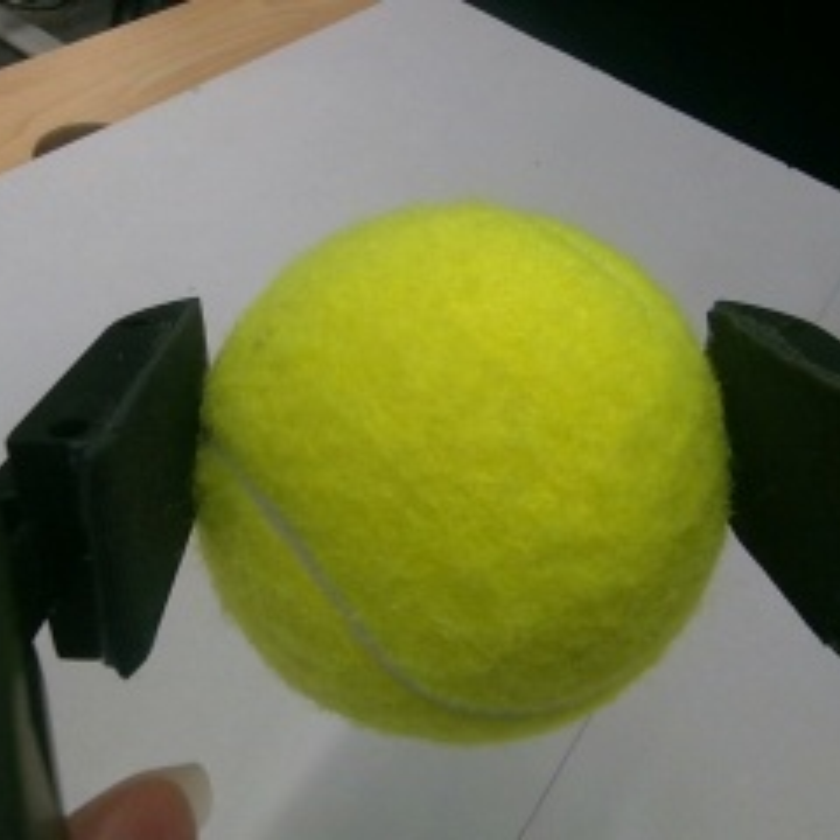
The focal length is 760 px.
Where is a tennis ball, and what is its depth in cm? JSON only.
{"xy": [463, 474], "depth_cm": 8.3}
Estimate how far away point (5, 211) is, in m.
0.296
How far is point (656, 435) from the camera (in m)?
0.088
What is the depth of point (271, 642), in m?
0.096
